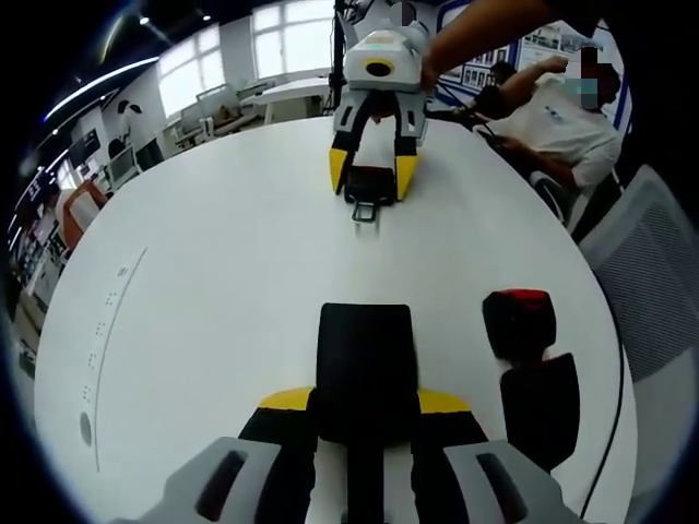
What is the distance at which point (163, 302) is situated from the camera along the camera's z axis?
153 mm

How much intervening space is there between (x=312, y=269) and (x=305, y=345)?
6.2 centimetres

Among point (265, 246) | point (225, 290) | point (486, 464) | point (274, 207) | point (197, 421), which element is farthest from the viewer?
point (274, 207)

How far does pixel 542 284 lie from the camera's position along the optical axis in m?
0.169

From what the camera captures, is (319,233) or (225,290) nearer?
(225,290)

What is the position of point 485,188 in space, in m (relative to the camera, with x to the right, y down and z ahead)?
(0.167, -0.127, 0.262)

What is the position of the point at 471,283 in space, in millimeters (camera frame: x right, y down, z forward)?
(87, 1, 169)

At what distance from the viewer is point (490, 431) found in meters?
0.103

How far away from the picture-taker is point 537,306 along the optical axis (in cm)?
11.9

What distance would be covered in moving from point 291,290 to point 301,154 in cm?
25.9

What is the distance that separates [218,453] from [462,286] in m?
0.178

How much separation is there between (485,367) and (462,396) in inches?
1.03

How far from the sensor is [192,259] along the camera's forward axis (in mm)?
183

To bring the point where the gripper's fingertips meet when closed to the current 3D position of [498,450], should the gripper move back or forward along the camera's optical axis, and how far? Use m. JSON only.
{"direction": "back", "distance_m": 0.067}

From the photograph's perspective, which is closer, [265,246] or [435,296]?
[435,296]

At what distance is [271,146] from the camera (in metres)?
0.349

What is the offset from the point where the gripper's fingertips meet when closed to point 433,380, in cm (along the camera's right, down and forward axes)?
(3.9, 0.0, 1.0)

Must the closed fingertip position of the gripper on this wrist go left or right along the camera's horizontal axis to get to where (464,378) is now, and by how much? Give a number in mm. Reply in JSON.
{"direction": "right", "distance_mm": 61}

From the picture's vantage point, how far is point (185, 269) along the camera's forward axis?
17.6 cm

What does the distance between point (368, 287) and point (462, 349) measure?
0.078m

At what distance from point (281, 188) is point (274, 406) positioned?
0.241 meters

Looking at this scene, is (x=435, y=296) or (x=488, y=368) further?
(x=435, y=296)

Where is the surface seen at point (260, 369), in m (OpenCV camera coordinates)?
(-0.063, 0.054, 0.128)

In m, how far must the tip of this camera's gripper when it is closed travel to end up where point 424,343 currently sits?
0.048

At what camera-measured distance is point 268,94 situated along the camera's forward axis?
1431 millimetres

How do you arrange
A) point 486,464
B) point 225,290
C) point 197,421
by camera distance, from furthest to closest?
1. point 225,290
2. point 197,421
3. point 486,464

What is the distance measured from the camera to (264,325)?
14.6 cm
